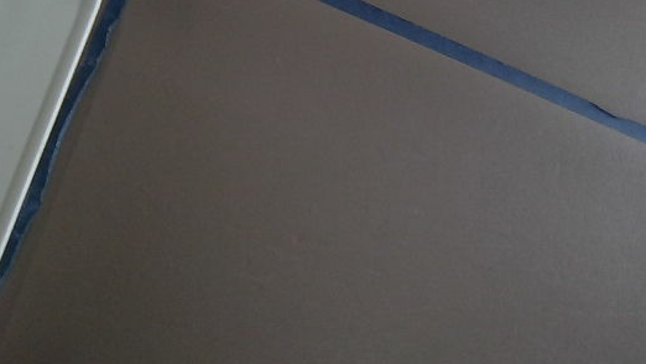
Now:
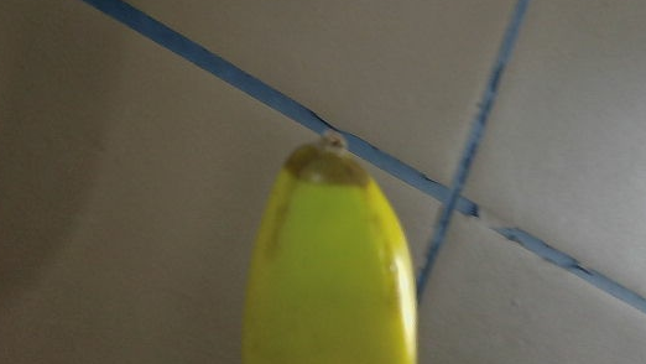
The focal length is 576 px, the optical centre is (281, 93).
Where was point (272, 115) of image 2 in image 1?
[445, 60]
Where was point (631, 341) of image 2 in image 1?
out of view
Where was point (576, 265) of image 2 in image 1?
out of view
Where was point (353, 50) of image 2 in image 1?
out of view
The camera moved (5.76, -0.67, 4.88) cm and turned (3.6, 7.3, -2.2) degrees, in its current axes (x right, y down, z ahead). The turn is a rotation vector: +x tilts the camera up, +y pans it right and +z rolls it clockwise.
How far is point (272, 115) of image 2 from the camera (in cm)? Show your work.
In image 1: (445, 60)
Lens distortion: small
Corrected for the turn = (445, 60) rotated by (-3.6, -7.3, 2.2) degrees = (368, 101)
Disparity in x = 368 - 272 = 96 px
Pixels from centre = 368 - 281 = 87 px
Depth = (focal length * move right - pixels from centre * move ahead) / disparity = (576 * 5.76 - 87 * 4.88) / 96 = (3317.76 - 424.56) / 96 = 2893.2 / 96 = 30.1 cm
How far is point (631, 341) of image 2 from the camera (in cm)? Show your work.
In image 1: out of view, so can't triangulate
Depth ≈ 36.8 cm
